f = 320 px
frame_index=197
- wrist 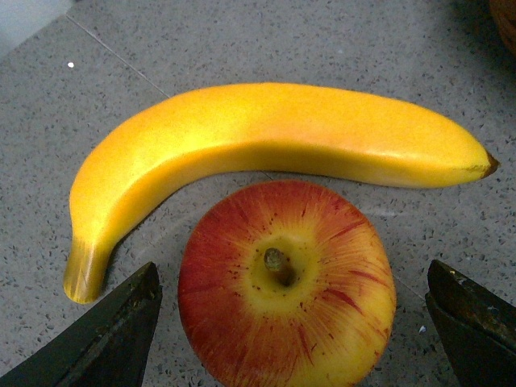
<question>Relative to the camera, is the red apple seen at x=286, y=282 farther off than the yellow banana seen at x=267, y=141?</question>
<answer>nope</answer>
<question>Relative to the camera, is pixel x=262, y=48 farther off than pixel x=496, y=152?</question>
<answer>yep</answer>
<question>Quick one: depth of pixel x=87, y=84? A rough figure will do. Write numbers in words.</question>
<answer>eight inches</answer>
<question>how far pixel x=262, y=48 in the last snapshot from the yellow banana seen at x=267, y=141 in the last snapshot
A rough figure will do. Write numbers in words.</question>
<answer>four inches</answer>
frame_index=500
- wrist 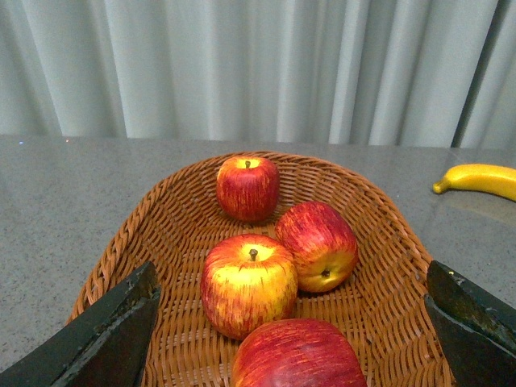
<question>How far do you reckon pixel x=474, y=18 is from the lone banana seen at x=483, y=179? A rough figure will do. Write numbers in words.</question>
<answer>eleven inches</answer>
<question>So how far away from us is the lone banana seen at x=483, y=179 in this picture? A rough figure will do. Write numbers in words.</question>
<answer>eighteen inches</answer>
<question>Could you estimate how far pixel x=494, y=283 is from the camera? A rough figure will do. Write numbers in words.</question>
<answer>twelve inches</answer>
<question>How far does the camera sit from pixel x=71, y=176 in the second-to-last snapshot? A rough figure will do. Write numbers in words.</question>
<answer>seven inches</answer>
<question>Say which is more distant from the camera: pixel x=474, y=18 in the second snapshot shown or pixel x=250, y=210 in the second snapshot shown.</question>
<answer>pixel x=474, y=18 in the second snapshot shown</answer>
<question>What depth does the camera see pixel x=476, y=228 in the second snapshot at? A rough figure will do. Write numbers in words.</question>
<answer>fifteen inches</answer>
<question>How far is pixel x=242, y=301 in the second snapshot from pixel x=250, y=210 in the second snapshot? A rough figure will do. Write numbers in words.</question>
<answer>six inches</answer>
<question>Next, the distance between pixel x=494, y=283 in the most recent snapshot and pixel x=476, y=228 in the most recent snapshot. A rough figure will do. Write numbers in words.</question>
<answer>four inches</answer>
